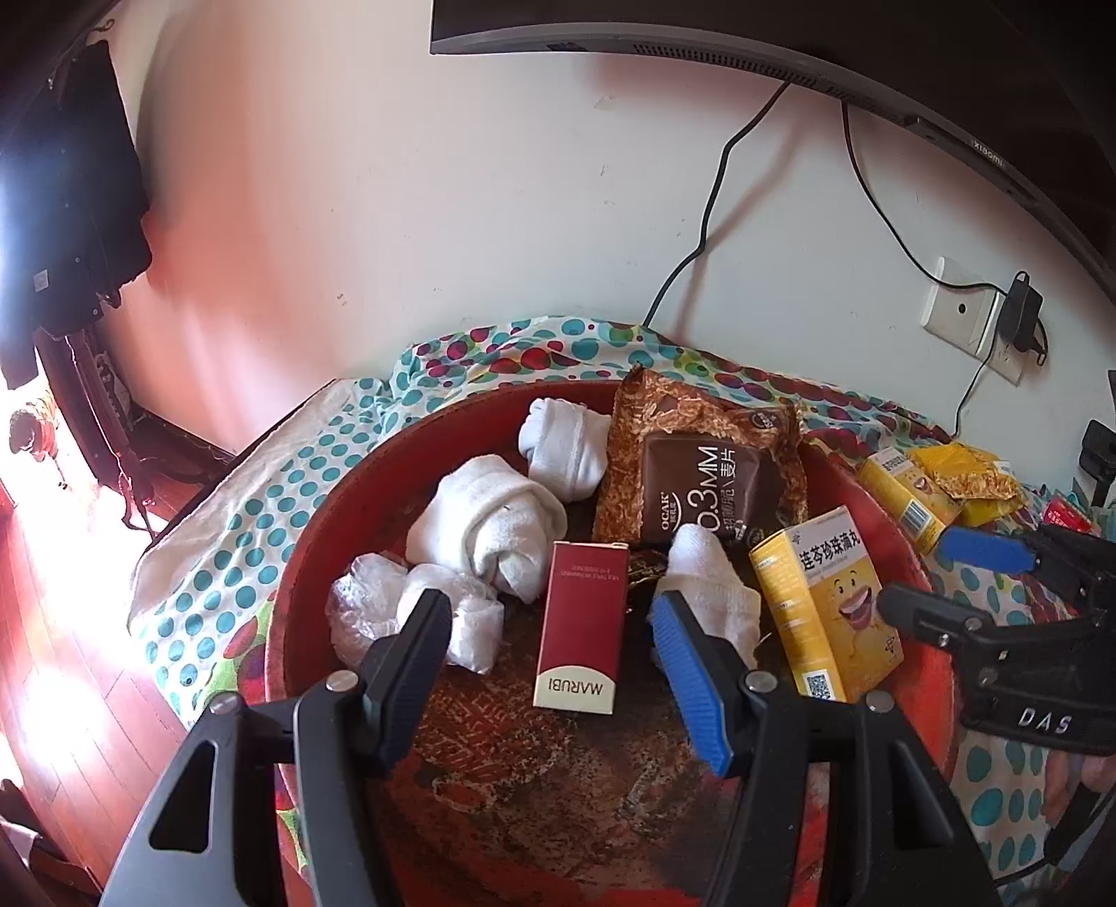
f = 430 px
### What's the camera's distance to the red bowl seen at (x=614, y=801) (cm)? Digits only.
12.9

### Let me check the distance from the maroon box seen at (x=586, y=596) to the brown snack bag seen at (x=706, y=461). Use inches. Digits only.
4.3

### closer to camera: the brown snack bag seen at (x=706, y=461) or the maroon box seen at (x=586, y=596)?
maroon box

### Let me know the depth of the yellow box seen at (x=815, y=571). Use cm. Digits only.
15.5

